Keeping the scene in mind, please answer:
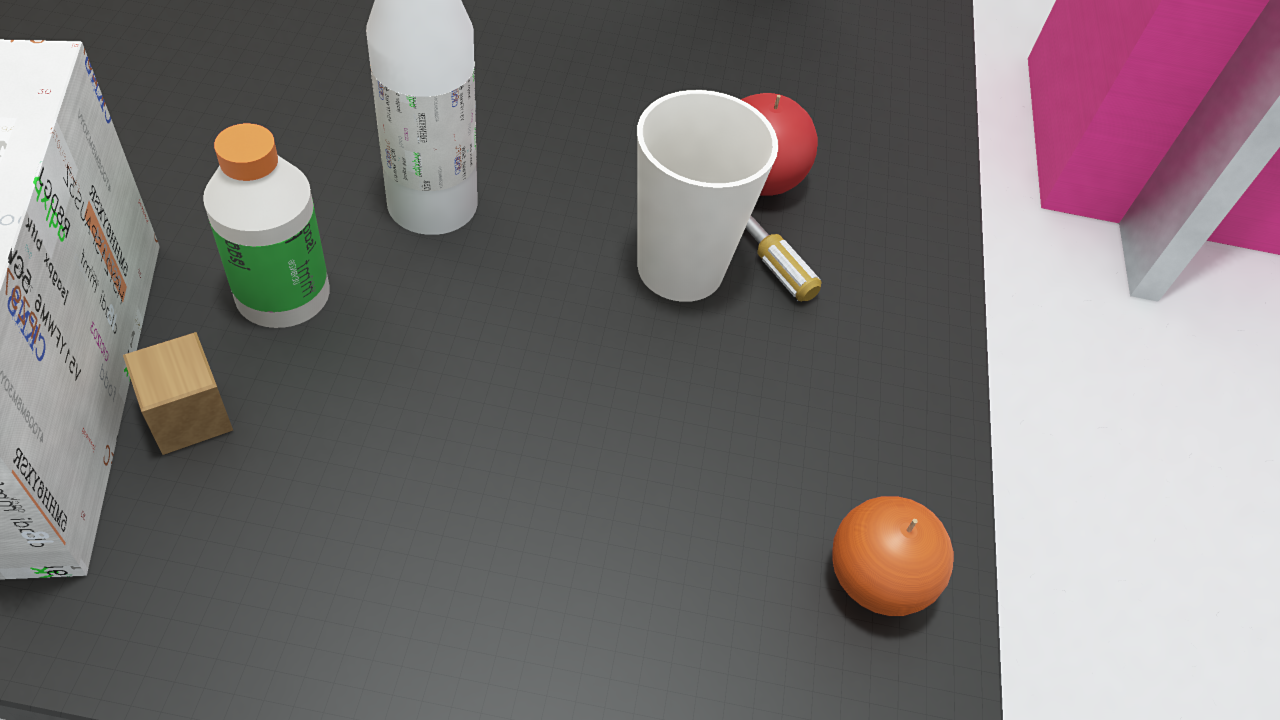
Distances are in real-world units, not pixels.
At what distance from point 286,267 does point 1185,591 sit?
1.16m

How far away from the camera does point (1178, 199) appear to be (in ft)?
4.85

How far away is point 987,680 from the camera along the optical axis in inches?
21.78

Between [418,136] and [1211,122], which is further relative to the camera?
[1211,122]

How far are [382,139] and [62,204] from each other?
191 mm

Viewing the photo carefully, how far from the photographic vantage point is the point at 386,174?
0.67m

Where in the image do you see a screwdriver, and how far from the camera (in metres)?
[785, 263], 0.688 metres

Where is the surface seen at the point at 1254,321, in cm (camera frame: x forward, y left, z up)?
(157.2, -91.3, 5.7)

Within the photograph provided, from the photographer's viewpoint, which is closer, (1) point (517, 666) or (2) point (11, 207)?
(2) point (11, 207)

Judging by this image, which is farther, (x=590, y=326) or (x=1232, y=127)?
(x=1232, y=127)

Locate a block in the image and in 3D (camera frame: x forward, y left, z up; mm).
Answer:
(177, 393), at (551, 241, -17)

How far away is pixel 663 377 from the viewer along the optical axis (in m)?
0.65

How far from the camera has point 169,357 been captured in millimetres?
563

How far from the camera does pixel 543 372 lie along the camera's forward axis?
640mm

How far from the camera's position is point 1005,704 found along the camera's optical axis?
1.18 m

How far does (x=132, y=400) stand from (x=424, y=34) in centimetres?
26.3

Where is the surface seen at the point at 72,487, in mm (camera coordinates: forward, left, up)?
(518, 278, -62)

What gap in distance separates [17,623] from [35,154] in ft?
0.74

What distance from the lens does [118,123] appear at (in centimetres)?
72.5
